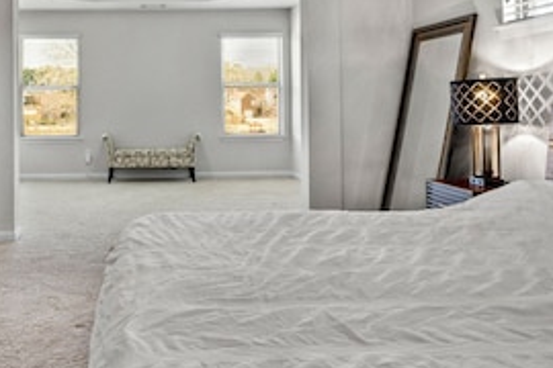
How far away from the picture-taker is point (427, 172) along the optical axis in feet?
14.8

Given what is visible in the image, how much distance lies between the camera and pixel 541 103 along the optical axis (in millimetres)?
3433

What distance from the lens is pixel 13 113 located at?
427 centimetres

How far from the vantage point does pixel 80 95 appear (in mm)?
7622

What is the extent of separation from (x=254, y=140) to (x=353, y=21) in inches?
144

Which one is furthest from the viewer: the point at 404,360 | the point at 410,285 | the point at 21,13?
the point at 21,13

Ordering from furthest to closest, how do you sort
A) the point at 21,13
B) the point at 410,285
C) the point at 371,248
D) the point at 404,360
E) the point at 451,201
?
the point at 21,13
the point at 451,201
the point at 371,248
the point at 410,285
the point at 404,360

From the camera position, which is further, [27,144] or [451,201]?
[27,144]

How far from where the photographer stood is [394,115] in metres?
4.85

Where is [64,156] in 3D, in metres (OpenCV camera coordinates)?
(-2.89, -0.36, 7.71)

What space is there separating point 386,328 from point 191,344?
1.41 feet

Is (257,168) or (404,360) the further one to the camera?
(257,168)

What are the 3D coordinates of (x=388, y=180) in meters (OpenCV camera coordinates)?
(0.81, -0.05, 4.87)

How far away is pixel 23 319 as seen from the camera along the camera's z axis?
2.85 m

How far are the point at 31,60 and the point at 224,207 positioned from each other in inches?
143

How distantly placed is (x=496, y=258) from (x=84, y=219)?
160 inches

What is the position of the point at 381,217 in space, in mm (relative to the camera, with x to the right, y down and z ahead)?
(388, 116, 2493)

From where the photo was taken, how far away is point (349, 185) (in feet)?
15.9

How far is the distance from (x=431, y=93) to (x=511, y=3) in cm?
93

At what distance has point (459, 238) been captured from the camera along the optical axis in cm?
225

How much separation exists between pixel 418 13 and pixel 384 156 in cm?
114

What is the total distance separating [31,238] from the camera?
450 cm

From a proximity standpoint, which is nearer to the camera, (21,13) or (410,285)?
(410,285)
